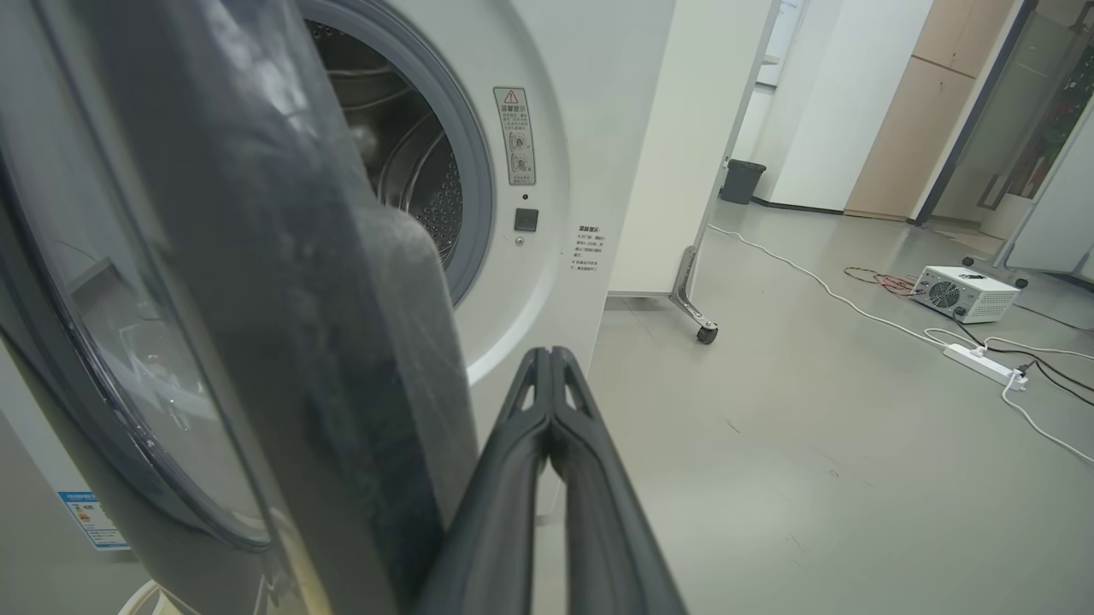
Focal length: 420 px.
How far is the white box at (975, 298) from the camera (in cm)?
163.0
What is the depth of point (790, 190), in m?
3.244
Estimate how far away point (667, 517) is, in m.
0.681
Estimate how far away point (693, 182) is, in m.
1.160
